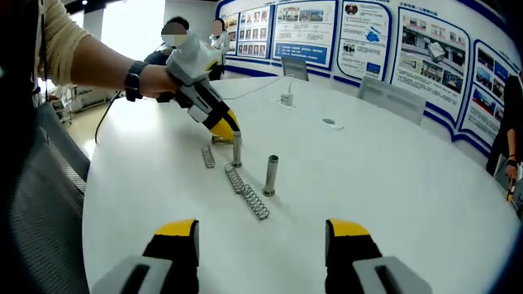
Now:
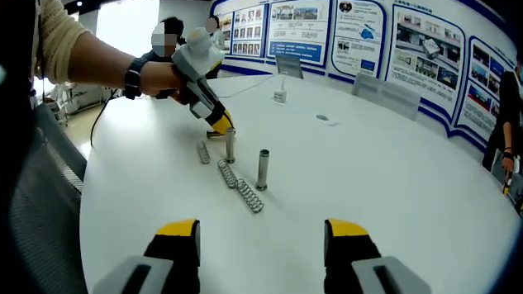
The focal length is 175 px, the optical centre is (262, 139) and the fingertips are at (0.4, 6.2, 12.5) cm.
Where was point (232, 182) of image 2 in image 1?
[239, 187]
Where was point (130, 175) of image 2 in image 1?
[134, 178]
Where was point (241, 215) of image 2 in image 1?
[247, 221]
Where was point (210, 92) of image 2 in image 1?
[212, 95]
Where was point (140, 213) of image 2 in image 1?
[144, 216]
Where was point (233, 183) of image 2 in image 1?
[240, 188]
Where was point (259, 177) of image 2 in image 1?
[267, 182]
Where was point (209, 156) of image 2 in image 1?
[214, 160]
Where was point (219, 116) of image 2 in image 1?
[217, 120]
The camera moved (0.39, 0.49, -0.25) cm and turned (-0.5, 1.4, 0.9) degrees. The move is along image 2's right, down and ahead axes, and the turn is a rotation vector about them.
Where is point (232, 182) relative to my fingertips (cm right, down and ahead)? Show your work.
Same point in image 1: (239, 187)
Lens distortion: small
Without the rotation = (239, 187) rotated by (0.5, -1.4, -0.9) degrees = (235, 186)
Parallax in y = 186 - 182 = 4 px, too small to triangulate
Depth ≈ 22.5 cm
Right of the camera ≈ -4.0 cm
Down from the camera ≈ 5.6 cm
From the fingertips = (right, down, depth) - fingertips = (-4.0, 5.6, 22.5) - (0.4, 6.2, 12.5) = (-4.4, -0.6, 10.0) cm
Would the fingertips close on that exact spot? no
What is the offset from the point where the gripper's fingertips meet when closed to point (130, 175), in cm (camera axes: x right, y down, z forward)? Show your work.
Same point in image 1: (134, 178)
Lens distortion: too large to triangulate
Depth ≈ 21.2 cm
Right of the camera ≈ -20.8 cm
Down from the camera ≈ 5.6 cm
From the fingertips = (right, down, depth) - fingertips = (-20.8, 5.6, 21.2) - (0.4, 6.2, 12.5) = (-21.2, -0.6, 8.7) cm
Would the fingertips close on that exact spot? no
